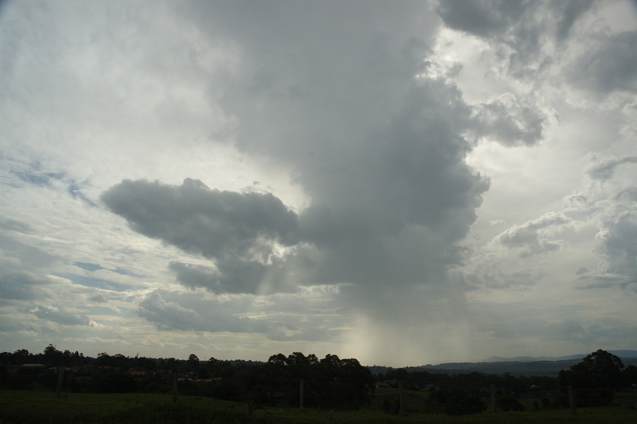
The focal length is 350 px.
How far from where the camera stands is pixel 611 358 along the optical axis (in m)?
42.4

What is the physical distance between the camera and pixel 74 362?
6031 cm

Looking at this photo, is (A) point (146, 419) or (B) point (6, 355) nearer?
(A) point (146, 419)

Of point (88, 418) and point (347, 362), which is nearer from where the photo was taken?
point (88, 418)

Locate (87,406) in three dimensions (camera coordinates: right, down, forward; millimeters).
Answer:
(-11008, 9285, 16812)

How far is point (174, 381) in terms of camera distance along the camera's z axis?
54.3ft

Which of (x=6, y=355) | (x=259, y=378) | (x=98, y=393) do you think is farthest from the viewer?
(x=6, y=355)

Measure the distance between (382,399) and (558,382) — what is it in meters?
23.3

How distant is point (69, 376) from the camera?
21938 millimetres

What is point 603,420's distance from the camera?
16906mm

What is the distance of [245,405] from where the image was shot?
19828mm

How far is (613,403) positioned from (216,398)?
30462mm

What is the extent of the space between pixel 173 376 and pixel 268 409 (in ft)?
18.4

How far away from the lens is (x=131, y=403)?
17.5m

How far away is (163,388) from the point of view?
31656mm

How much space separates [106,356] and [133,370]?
73.2 feet

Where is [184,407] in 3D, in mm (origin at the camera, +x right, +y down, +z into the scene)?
(-5634, 8255, 14867)

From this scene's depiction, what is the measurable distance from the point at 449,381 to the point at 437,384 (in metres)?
8.27

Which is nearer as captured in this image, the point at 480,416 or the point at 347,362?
the point at 480,416

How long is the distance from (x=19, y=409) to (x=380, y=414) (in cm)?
1679

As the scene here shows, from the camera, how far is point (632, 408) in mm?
24141

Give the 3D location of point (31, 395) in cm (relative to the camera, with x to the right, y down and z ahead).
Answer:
(-1647, 1051, 2019)

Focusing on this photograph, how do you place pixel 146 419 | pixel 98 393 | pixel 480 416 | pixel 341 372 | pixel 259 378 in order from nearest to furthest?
pixel 146 419 < pixel 480 416 < pixel 98 393 < pixel 259 378 < pixel 341 372
